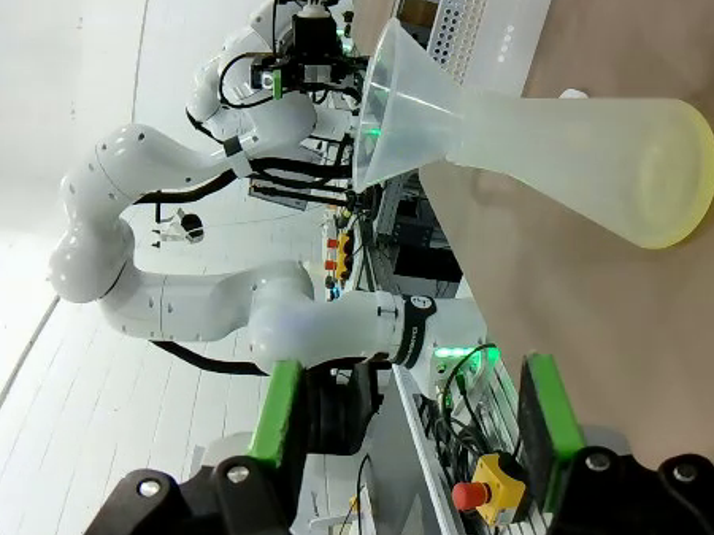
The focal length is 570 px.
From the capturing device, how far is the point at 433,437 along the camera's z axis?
3.407 ft

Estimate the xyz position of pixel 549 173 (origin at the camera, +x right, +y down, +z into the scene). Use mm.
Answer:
(111, -54, 317)

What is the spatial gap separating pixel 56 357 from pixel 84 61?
7.660ft

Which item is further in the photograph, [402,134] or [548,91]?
[548,91]

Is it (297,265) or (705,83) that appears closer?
(705,83)

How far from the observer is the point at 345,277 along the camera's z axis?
215.4 cm

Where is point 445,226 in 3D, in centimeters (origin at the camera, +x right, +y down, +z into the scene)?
(12.8, -6.0, 82.9)

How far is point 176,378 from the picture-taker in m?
2.921

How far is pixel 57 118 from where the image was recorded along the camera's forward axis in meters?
3.934

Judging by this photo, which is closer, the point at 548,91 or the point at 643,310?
the point at 643,310

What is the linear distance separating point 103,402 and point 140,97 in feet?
8.157

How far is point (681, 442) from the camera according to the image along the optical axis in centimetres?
31.6

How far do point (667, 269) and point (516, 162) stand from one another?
0.469 ft

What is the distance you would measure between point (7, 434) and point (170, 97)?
111.60 inches

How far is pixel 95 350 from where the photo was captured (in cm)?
286.5

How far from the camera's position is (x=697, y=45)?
335 millimetres

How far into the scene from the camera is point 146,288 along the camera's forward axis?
0.846m

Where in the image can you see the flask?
(594, 156)
